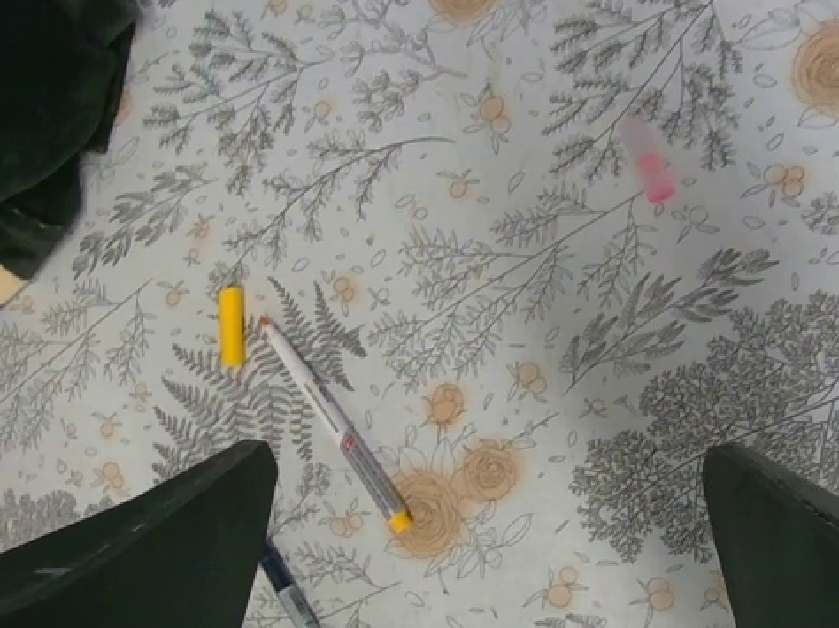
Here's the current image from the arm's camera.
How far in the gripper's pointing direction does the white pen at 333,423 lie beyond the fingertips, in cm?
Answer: 14.4 centimeters
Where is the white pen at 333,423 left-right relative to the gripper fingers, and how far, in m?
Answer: Left: 0.080 meters
